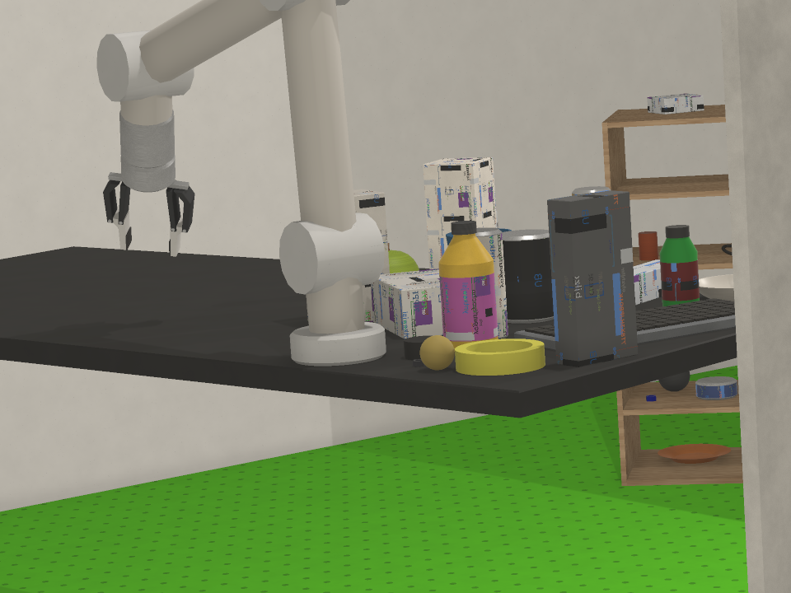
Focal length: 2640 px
Question: 7 m: is point [295, 305] farther than that from the camera? Yes or no?
Answer: No.

Question: In this picture, how far from the camera is the can at pixel [527, 276], in meters? A rough figure will do. Just the number.
Answer: 3.3

Question: How far does the camera sit from the bottle at pixel [679, 267], in meters? A rough figure will do. Just the number.
Answer: 3.3

Question: Tell me the distance from the camera to point [372, 202]. Use meters. A rough figure will do. Just the number.
Answer: 3.4

Question: How do point [657, 297] and the box at pixel [592, 277] compare, which is closer to the camera?
Answer: box at pixel [592, 277]

Question: Can you tell how far point [399, 307] is from the camera, in meters? A rough figure will do. Just the number.
Answer: 3.3

Question: Okay, point [580, 460] versus point [567, 317]: which one's closer to the camera?
Answer: point [567, 317]

